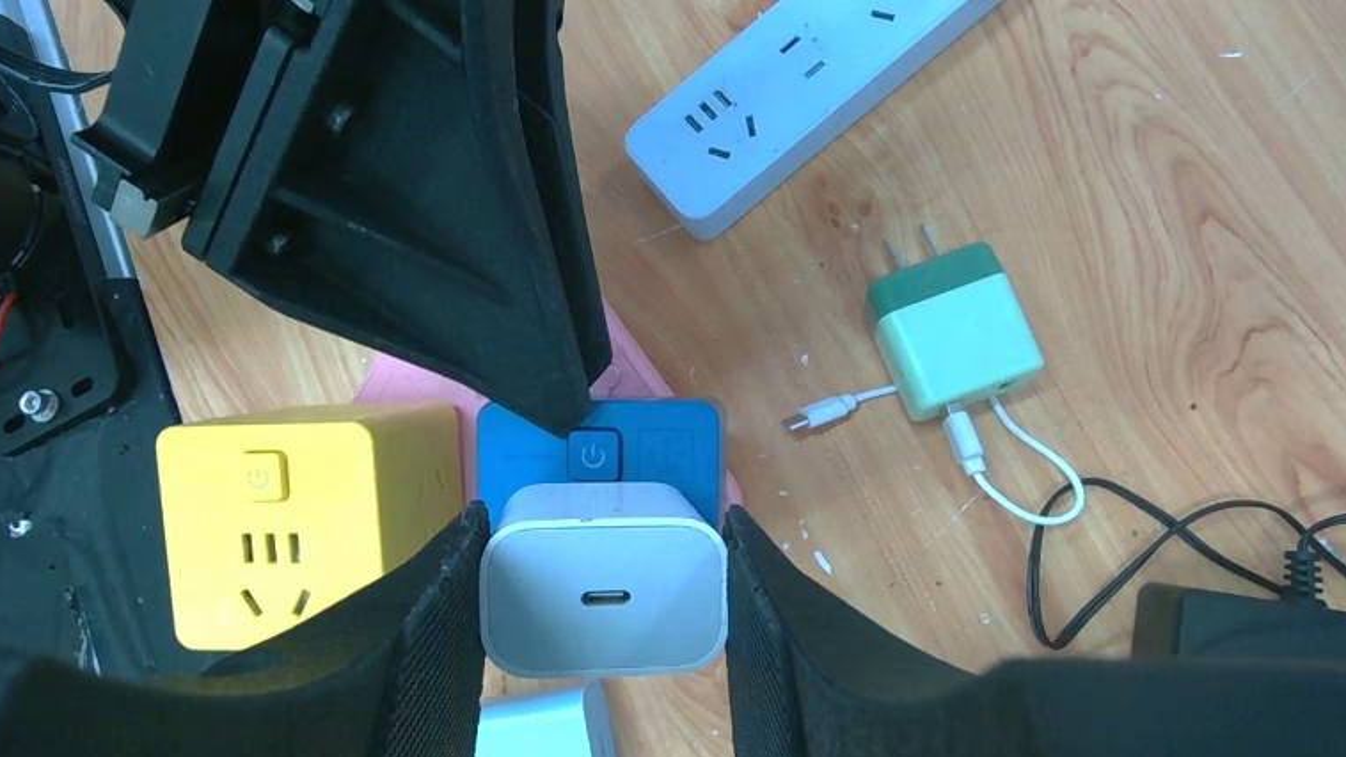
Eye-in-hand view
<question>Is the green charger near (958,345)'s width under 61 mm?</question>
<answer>Yep.</answer>
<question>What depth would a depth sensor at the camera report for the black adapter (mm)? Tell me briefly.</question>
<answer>It's roughly 210 mm from the lens.</answer>
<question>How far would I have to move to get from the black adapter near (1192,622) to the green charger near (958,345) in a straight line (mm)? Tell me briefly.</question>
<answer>100 mm or so.</answer>
